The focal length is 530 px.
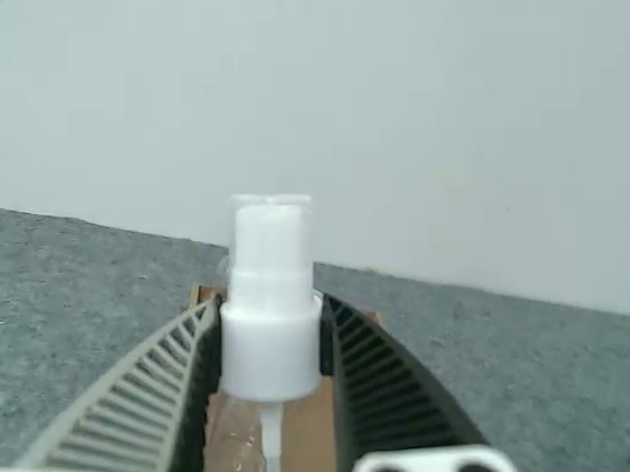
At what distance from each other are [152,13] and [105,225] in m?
0.221

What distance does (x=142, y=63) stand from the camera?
1.503 ft

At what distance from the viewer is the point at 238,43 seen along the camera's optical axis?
456 mm

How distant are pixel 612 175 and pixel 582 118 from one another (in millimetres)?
82

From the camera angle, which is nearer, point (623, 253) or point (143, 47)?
point (143, 47)

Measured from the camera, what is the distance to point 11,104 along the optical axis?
0.467 meters

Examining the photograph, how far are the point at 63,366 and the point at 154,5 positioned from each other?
0.294 meters

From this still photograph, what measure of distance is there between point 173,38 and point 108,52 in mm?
58

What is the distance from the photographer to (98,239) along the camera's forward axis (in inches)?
20.06

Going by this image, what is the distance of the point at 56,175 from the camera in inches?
20.13

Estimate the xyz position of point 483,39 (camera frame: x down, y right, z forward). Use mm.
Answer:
(-173, 148, 474)

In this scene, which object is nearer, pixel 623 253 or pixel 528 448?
pixel 528 448

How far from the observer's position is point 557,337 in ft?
1.722

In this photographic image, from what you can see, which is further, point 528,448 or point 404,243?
point 404,243

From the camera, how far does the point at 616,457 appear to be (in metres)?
0.420

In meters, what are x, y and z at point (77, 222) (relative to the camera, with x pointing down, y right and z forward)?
(-0.013, -0.236, 0.522)

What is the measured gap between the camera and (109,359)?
0.399m

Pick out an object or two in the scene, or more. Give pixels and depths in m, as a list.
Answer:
- pale wall (390, 81): 0.488 m
